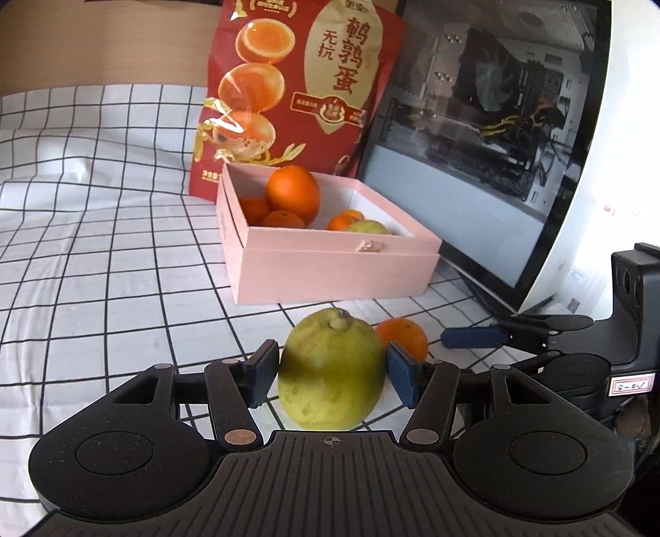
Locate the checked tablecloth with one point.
(103,247)
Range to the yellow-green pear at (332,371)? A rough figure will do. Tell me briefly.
The distance between the lens and the yellow-green pear at (332,371) is 12 cm.
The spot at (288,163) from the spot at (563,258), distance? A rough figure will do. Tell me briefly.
The estimated distance from the spot at (563,258) to the spot at (288,163) is 39 cm.
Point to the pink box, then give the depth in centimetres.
(334,269), 26 cm
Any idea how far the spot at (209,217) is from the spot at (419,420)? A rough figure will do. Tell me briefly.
The spot at (209,217) and the spot at (419,420) sit about 36 cm from each other.
